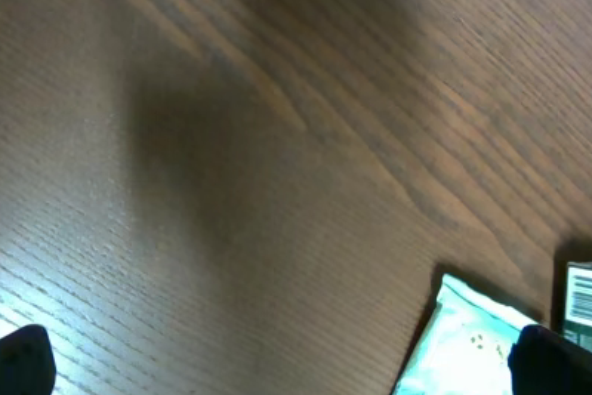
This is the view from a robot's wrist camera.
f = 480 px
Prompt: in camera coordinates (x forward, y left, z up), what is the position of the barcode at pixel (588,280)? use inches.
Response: (10.8, -7.0, -2.2)

